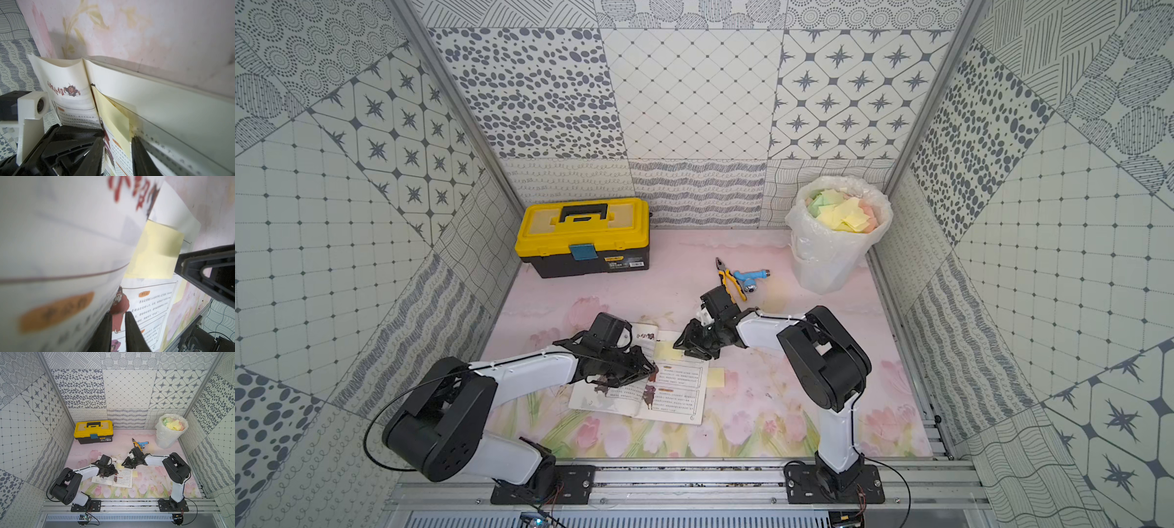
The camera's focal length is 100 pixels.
Q1. Nearer to camera: the spot at (211, 314), or the note at (155, 255)?
A1. I'd say the note at (155, 255).

Q2. Which is farther from the spot the photo was taken from, the spot at (197, 220) or the spot at (162, 248)?
A2. That's the spot at (197, 220).

Q3. the spot at (195, 322) further from lens than the spot at (171, 229)
(Y/N)
A3. Y.

Q4. How far off is the spot at (169, 302) from whoever took this picture? Answer in cm.
A4. I'd estimate 17.5 cm.

Q5. From this vantage point, how far off is the spot at (221, 233)? Answer in cm.
A5. Its depth is about 25.1 cm.

